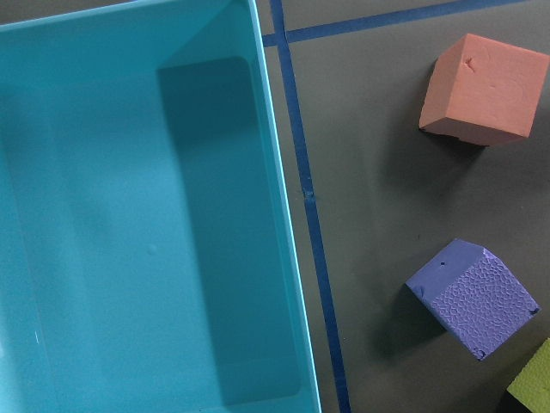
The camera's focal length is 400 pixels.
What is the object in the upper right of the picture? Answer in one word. Block
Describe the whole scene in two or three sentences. A large, empty teal bin fills the left side of the view, resting on a dark grey surface marked with blue lines. To its right are a salmon-coloured block and a purple block, and part of a yellow-green block shows at the bottom right corner.
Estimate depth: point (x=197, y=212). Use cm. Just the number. 35
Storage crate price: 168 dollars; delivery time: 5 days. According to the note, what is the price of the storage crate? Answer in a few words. 168 dollars
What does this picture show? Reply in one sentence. It shows an empty teal bin beside a few coloured blocks on a dark grey surface with blue lines.
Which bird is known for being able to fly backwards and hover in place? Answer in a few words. The hummingbird
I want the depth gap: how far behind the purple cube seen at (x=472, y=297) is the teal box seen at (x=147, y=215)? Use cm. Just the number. 5
